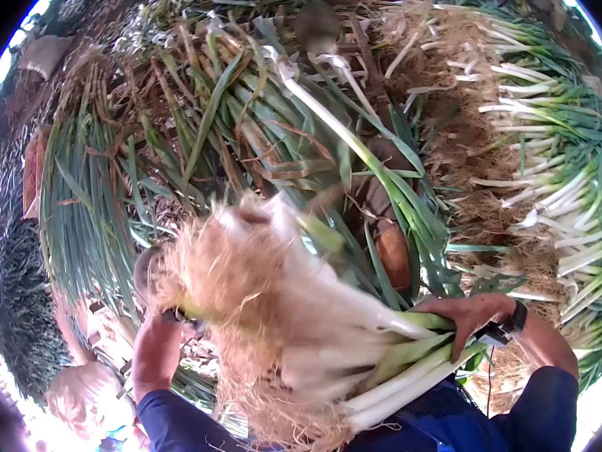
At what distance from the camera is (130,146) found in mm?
498

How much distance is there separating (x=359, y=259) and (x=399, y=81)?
0.860 metres

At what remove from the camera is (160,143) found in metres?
0.550

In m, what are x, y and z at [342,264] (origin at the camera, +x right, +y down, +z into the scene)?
(0.082, 0.075, 0.445)

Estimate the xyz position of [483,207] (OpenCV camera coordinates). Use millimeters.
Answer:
(635, -69, 623)

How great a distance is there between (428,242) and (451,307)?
0.522 ft

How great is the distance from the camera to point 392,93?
844mm

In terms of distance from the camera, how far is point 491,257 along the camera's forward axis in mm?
639

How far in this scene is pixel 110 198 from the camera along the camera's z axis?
47.7 cm

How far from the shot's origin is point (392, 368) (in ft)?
0.732

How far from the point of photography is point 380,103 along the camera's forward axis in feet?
1.781

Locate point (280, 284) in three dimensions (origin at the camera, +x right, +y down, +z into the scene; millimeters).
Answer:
(-17, 45, 177)

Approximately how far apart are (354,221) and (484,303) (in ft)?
1.050

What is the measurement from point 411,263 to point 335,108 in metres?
0.398

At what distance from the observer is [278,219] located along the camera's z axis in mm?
193

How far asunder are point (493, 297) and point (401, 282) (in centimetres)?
20.0

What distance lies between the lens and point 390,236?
0.446 m

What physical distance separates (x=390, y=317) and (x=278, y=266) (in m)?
0.154
